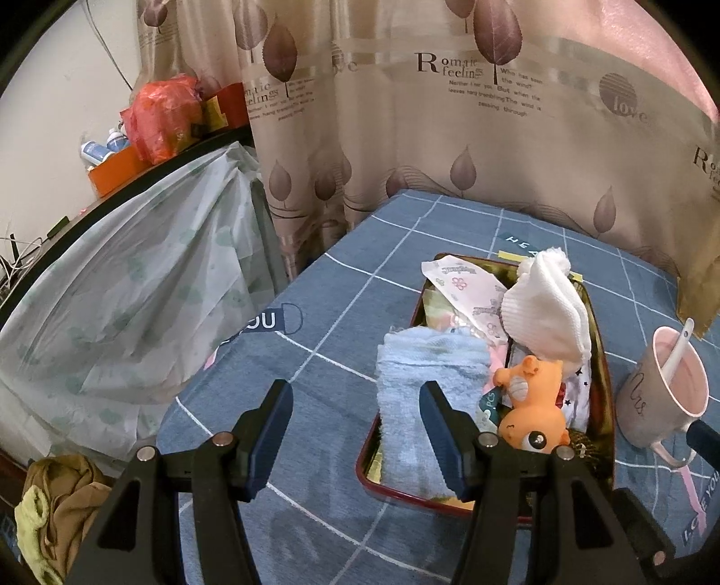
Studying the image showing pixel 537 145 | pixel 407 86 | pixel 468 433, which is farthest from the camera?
pixel 407 86

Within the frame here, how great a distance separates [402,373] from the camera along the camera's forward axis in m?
0.16

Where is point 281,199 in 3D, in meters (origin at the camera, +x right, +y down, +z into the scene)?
(-0.161, -0.242, 0.556)

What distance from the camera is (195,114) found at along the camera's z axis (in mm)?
479

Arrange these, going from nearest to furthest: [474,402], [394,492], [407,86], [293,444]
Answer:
[394,492], [474,402], [293,444], [407,86]

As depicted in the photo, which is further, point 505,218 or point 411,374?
point 505,218

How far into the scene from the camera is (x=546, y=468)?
0.06 m

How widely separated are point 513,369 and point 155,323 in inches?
27.18

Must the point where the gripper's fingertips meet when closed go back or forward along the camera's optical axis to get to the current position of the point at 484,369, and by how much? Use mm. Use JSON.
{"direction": "forward", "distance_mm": 24}

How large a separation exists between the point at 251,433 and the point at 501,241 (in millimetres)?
415

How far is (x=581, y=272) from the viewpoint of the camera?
0.988 ft

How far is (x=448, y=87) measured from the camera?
33.8 centimetres

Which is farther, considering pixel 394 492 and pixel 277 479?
pixel 277 479

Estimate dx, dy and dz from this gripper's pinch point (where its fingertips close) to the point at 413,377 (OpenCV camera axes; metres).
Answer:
(0.034, 0.004, 0.023)

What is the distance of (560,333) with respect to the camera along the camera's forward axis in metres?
0.15

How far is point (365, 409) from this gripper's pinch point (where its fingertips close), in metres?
0.10

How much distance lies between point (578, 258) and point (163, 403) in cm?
95.6

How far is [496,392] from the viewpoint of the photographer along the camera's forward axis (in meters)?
0.18

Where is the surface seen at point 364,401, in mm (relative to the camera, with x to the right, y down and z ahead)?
(8, 77, 224)

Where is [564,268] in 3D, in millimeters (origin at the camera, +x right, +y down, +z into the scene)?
(186, -37, 193)

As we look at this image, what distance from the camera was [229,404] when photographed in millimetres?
226

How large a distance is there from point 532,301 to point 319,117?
0.57 meters

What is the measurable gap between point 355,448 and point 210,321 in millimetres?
558

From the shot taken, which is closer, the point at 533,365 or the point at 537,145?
the point at 533,365

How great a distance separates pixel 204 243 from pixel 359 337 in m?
0.50

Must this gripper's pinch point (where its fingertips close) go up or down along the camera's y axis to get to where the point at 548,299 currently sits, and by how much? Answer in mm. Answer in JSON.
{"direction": "up", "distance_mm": 42}

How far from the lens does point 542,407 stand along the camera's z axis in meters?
0.14
